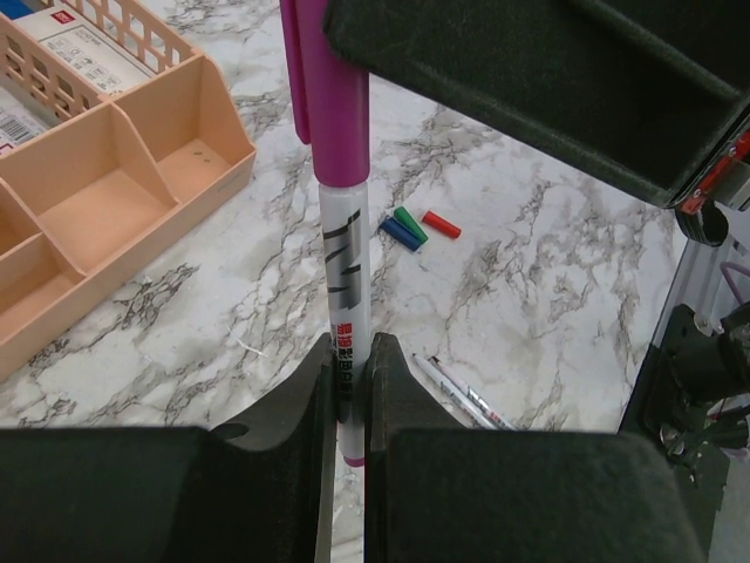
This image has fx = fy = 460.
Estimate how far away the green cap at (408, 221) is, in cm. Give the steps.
True span ≈ 4.2 cm
Edges: (396, 209), (427, 240)
Span in pixels = √((427 − 396)² + (240 − 209)²) = 44 px
Depth = focal length × true span / span in pixels = 460 × 4.2 / 44 = 43.9 cm
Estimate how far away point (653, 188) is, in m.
0.094
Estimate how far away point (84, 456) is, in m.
0.033
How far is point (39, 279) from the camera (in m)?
0.287
